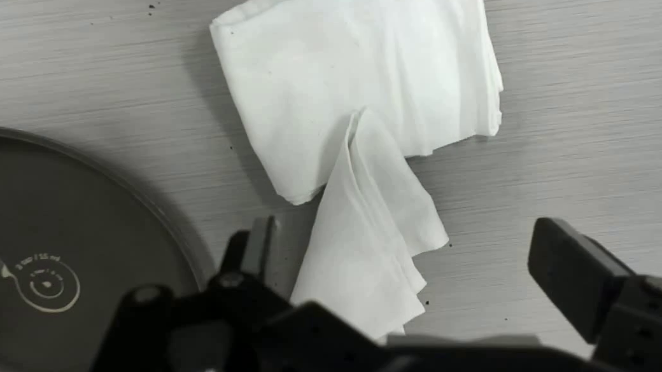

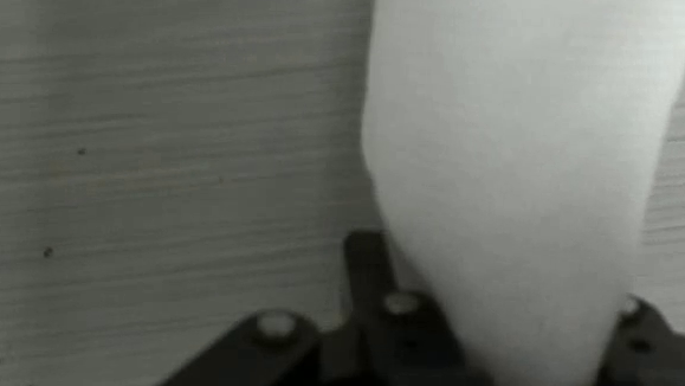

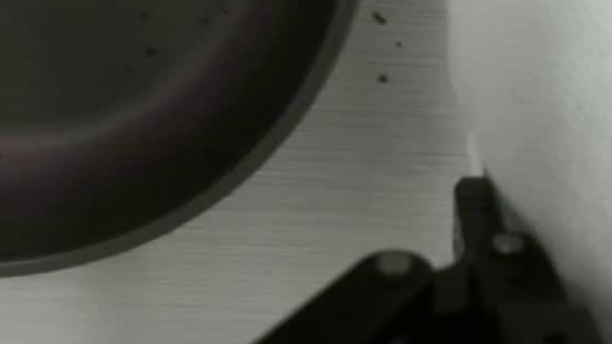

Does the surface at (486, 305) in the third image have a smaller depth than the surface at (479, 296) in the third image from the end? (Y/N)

Y

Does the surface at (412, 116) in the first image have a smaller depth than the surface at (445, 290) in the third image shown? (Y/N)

N

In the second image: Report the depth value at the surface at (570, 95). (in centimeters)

12.9 centimetres

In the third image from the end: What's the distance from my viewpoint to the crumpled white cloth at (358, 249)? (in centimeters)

36.2 centimetres

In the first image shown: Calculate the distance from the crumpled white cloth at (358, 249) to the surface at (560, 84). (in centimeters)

20.4 centimetres

